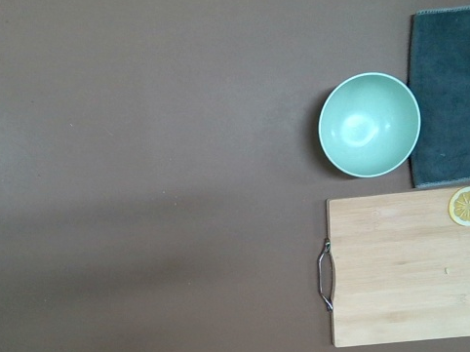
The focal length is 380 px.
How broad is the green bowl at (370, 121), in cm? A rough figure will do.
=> Close to 13 cm.
